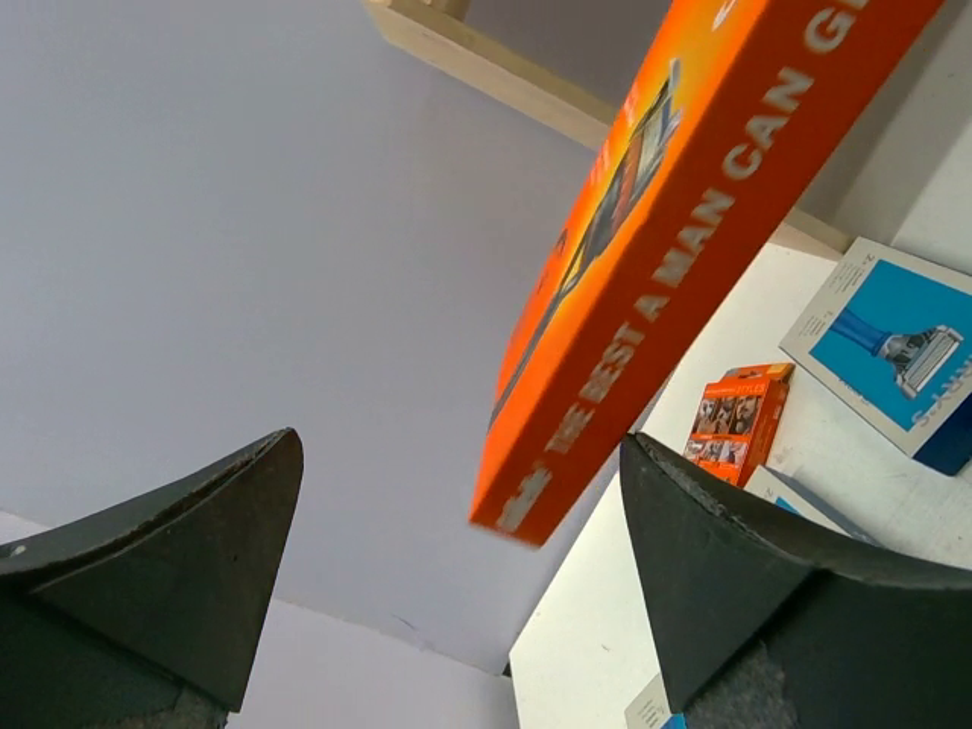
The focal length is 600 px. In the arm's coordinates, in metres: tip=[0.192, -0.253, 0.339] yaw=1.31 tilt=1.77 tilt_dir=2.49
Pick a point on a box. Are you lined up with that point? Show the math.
Box: pixel (751, 87)
Spot straight below the gripper: (525, 467)
Error right in the picture ≈ 0.094 m
Error up in the picture ≈ -0.015 m (measured parallel to the ground, though from here the point appears above the landing spot)
Picture right, in the arm's axes = (cos(yaw), sin(yaw)) = (cos(1.31), sin(1.31)) = (0.258, 0.966)
Picture up, in the arm's axes = (-sin(yaw), cos(yaw)) = (-0.966, 0.258)
Move = error right × picture right + error up × picture up = 0.094 × (0.258, 0.966) + (-0.015) × (-0.966, 0.258) = (0.039, 0.087) m
Target = tip + move = (0.192, -0.253) + (0.039, 0.087) = (0.231, -0.166) m
Distance to move = √(0.039² + 0.087²) = 0.095 m
Lined up (within 0.02 m)? 0.095 ≥ 0.02, so no
